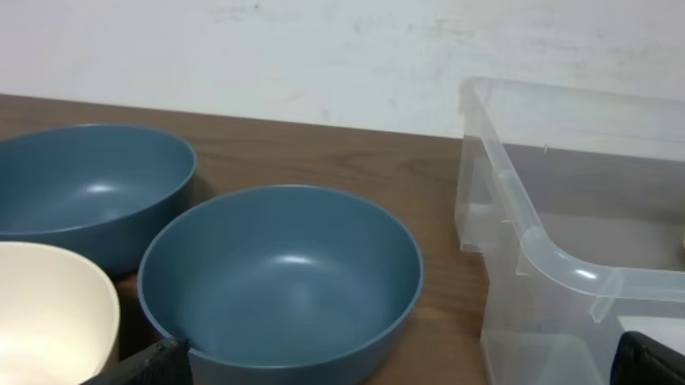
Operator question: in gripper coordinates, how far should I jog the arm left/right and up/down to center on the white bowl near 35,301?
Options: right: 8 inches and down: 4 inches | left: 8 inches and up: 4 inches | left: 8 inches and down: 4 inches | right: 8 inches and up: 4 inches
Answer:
left: 8 inches and down: 4 inches
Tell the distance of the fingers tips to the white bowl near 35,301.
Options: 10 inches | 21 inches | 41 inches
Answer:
10 inches
